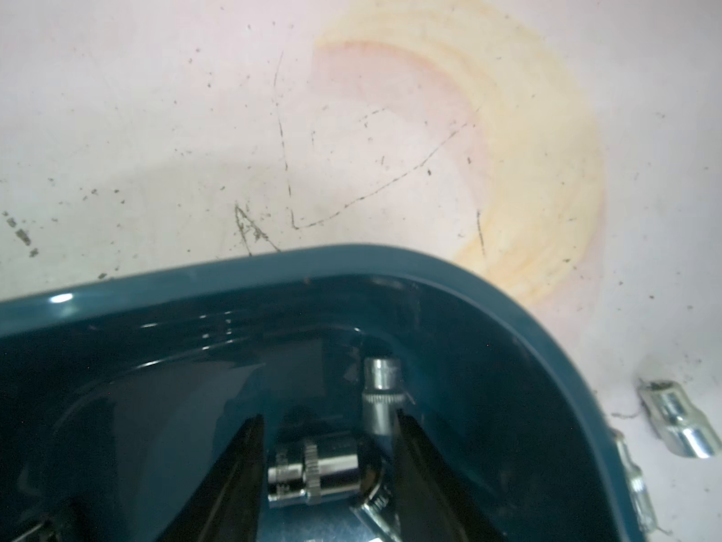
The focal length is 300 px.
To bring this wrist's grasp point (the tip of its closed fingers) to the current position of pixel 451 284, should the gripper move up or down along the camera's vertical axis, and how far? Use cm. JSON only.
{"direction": "up", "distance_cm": 4.6}

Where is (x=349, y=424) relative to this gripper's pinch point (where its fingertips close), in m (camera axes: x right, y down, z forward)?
(0.006, 0.005, 0.018)

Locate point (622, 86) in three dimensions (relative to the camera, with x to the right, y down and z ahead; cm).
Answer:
(13.1, -8.8, 16.8)

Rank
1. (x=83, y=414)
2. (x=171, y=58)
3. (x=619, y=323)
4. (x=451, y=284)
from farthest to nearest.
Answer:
(x=619, y=323) > (x=171, y=58) > (x=83, y=414) > (x=451, y=284)

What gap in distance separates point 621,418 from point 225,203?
18.5 centimetres

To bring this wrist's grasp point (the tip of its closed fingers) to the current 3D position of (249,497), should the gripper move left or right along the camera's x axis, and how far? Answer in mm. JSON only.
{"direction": "left", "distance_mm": 20}

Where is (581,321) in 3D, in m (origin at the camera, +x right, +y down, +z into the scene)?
(0.095, 0.020, 0.144)

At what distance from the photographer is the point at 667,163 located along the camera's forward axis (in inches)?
6.55

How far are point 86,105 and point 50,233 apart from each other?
50 millimetres

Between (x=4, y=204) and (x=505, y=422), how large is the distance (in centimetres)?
18.0

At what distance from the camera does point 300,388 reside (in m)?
0.112

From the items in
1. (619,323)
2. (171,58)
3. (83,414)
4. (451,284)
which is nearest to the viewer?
(451,284)

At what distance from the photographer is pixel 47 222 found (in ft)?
0.333

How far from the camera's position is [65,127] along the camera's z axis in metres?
0.107

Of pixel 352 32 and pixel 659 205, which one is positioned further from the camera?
pixel 659 205

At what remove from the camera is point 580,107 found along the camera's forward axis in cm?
16.0

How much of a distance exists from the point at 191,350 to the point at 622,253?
19.0cm

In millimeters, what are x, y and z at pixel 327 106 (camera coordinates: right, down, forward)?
(-16, -68, 132)

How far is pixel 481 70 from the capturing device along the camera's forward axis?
0.151 metres

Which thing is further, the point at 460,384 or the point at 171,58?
the point at 171,58

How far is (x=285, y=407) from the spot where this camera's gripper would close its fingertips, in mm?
23

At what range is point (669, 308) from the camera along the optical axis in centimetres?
15.5

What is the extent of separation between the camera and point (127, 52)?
11.6 centimetres

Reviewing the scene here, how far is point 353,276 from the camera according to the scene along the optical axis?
0.185ft

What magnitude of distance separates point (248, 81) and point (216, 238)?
0.218ft

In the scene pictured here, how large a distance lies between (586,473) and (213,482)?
0.077 m

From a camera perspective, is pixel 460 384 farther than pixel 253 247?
No
